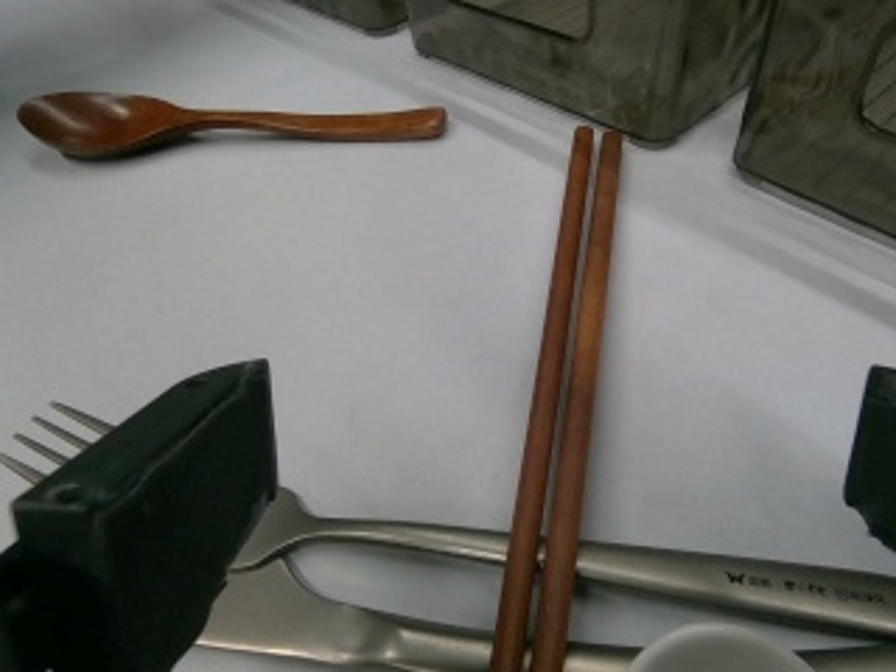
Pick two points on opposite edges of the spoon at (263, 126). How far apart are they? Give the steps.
Physical size ≈ 17.7 cm
Endpoints: (23, 126), (443, 126)
Size in the image = 443 − 23 = 420 px
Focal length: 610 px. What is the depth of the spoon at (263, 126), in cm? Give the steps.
Depth = focal length × physical size ÷ size in the image = 610 × 17.7 ÷ 420 = 25.7 cm
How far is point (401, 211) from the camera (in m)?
0.217
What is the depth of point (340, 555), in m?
0.136
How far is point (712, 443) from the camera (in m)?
0.146
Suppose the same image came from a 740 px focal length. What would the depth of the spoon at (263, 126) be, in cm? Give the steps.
Depth = focal length × physical size ÷ size in the image = 740 × 17.7 ÷ 420 = 31.2 cm
